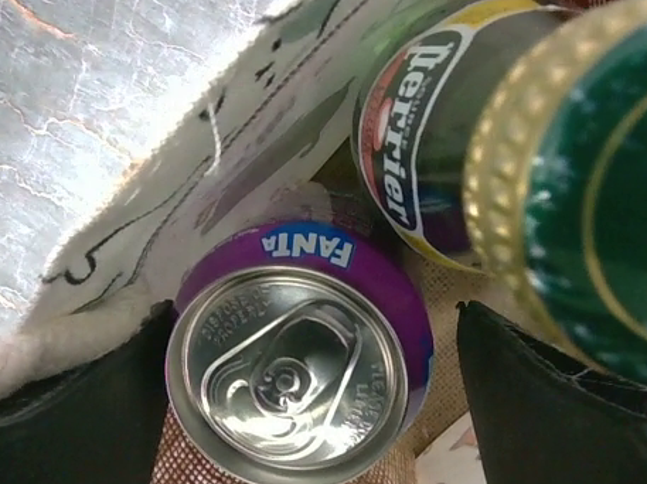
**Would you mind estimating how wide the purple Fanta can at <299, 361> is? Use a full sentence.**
To grasp the purple Fanta can at <299, 361>, the gripper must open about 5.8 centimeters.

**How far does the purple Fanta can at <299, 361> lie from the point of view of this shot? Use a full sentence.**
The camera is separated from the purple Fanta can at <299, 361> by 11.4 centimeters.

